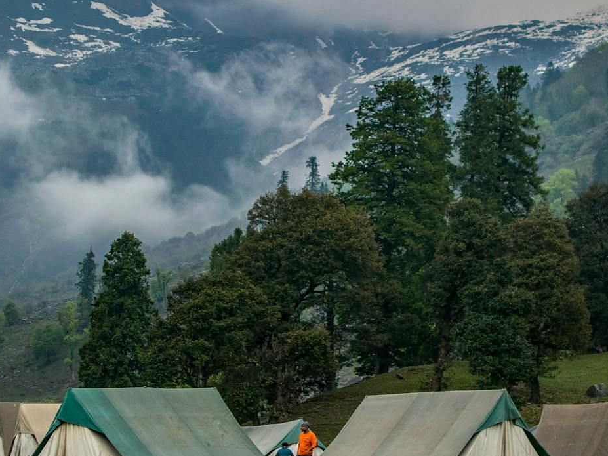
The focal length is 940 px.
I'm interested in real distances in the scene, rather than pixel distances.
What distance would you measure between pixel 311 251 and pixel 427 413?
2649cm

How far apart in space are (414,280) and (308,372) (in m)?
16.9

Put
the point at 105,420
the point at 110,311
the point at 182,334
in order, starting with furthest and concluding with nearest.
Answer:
the point at 110,311
the point at 182,334
the point at 105,420

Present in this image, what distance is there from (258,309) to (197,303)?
12.5ft

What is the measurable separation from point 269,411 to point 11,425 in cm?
2445

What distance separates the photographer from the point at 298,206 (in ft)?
211

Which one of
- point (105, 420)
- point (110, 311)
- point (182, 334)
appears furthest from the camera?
point (110, 311)

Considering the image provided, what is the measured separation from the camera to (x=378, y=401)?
37.5 meters

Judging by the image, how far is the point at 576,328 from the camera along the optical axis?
5935 centimetres

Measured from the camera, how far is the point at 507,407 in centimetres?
3267

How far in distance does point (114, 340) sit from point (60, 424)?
3504 cm

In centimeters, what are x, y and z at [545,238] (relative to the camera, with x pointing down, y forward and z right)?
(73, 6469, 1663)

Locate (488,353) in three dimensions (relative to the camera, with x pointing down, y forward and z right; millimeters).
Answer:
(7056, 52637, 10318)

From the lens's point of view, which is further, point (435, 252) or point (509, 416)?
point (435, 252)

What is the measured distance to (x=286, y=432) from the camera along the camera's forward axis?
4061 centimetres

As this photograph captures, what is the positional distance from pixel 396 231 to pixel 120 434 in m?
42.1

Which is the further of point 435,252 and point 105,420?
point 435,252

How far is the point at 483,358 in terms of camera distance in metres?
52.3

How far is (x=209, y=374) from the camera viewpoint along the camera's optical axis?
55.4 m

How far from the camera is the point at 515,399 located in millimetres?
54851

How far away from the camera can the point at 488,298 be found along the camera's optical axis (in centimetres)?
5432

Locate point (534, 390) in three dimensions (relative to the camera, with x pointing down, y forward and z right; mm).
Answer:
(9718, 56154, 13746)

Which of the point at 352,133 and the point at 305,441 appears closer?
the point at 305,441
